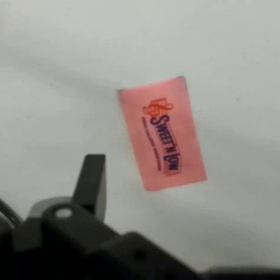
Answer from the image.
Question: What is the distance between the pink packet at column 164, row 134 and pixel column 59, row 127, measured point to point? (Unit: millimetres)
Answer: 59 millimetres

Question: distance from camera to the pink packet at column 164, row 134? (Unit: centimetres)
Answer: 24.4 centimetres

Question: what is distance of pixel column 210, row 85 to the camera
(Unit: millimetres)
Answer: 231 millimetres

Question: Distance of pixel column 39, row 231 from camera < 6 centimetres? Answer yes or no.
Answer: no

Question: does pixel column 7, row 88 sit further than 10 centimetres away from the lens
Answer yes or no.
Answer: yes

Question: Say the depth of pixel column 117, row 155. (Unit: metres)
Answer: 0.251 metres

